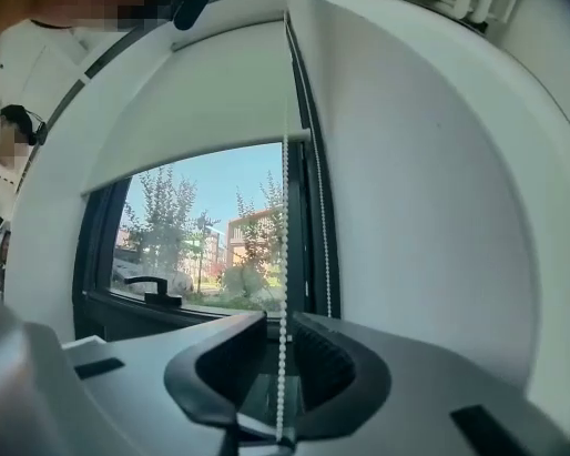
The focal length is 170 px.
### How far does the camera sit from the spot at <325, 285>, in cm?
Its depth is about 22.9 centimetres.

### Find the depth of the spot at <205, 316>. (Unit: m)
Depth: 0.286 metres.

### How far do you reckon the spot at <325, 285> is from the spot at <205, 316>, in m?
0.239 metres

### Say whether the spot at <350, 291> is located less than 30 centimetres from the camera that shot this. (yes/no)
Yes.

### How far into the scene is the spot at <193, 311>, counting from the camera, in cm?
30.2 centimetres or so.

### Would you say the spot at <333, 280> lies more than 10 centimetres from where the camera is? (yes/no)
Yes.

